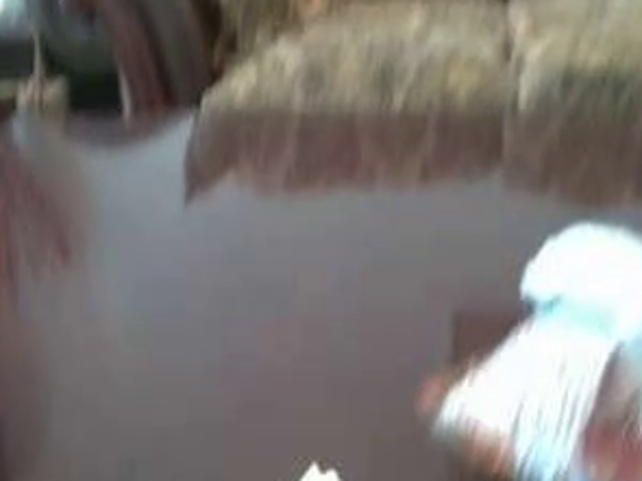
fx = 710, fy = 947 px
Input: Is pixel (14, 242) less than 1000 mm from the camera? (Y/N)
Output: Y
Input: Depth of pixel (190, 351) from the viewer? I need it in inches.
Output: around 17.0 in
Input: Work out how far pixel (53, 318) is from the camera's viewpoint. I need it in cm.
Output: around 47.2 cm
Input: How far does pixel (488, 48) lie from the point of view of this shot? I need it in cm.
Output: around 123.8 cm
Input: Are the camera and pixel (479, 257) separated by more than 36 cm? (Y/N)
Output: Y
